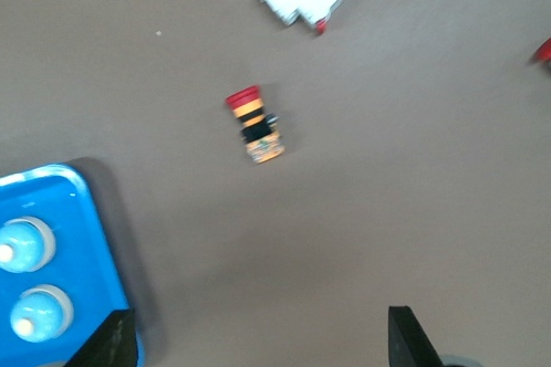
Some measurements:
The tray seen at [99, 269] lies roughly 0.41 metres from the fingertips.
